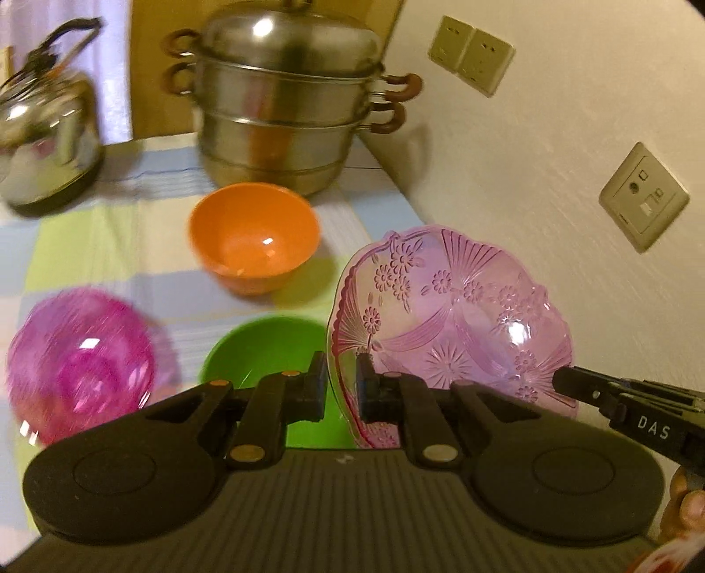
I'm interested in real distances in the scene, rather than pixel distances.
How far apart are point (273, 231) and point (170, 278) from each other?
14.4cm

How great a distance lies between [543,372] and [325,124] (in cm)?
37.0

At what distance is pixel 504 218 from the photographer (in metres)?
0.41

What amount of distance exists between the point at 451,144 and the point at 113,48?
23.95 inches

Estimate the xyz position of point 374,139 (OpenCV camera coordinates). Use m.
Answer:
(0.067, -0.303, 0.664)

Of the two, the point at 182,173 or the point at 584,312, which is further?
the point at 182,173

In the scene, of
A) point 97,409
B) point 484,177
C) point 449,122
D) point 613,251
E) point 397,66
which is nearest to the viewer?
point 97,409

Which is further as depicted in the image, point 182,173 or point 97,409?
point 182,173

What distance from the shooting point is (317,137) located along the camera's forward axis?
403 mm

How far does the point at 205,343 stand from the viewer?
1.078 ft

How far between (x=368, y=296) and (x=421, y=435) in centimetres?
14.0

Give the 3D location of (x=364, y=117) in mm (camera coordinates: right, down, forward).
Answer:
(30, -227, 423)

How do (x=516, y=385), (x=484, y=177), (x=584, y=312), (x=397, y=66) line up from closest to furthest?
(x=516, y=385) → (x=584, y=312) → (x=484, y=177) → (x=397, y=66)

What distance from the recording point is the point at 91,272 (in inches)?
13.07

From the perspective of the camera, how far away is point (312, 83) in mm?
338

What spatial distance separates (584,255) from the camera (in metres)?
0.31

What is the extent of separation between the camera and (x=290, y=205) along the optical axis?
0.40 m

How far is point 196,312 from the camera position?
1.137 ft

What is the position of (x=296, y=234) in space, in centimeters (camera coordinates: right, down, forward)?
(-5.8, -5.4, 39.5)

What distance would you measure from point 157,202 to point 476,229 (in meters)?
0.49

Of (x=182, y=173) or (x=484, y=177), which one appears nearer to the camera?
(x=484, y=177)

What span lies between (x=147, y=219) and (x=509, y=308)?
458mm

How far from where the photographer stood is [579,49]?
0.24 m
